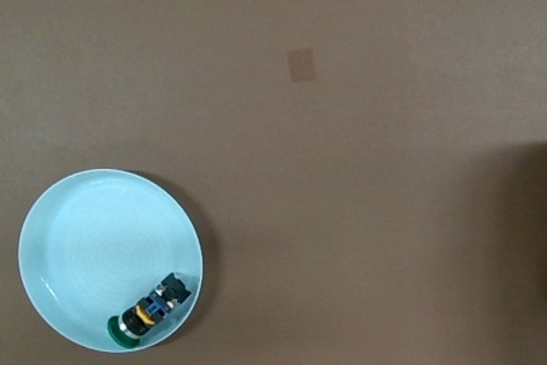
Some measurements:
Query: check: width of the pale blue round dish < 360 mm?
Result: yes
